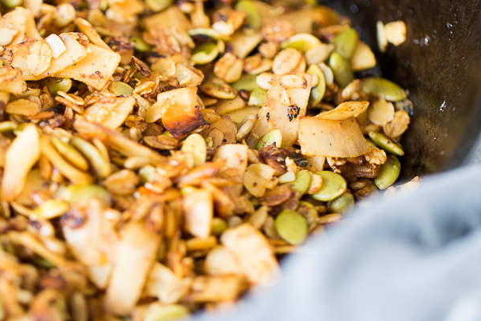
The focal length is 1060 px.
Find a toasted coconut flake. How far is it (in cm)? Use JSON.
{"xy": [131, 266], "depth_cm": 27.8}
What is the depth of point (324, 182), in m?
0.324
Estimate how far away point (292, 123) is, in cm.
33.7
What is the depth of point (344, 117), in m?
0.338
